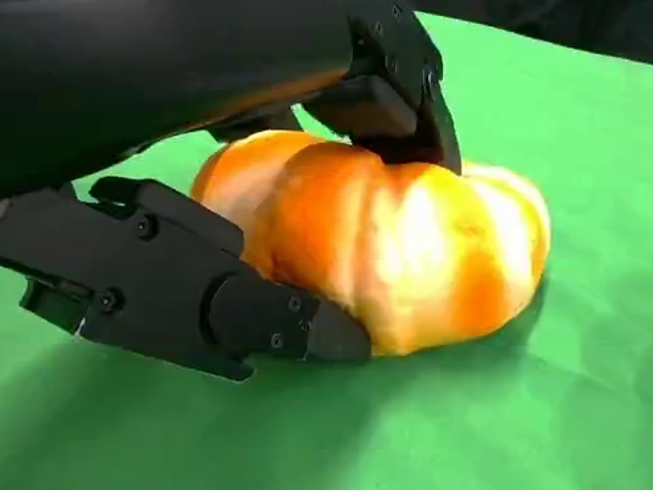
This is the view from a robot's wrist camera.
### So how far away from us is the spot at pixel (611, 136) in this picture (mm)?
274 millimetres.

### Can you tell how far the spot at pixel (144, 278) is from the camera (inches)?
3.5 inches.

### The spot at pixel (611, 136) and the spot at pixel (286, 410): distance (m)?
0.239 metres.

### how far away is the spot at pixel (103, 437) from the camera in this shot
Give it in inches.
5.2 inches.

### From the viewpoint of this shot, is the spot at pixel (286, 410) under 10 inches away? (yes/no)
Yes.

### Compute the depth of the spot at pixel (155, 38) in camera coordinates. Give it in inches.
2.4 inches.

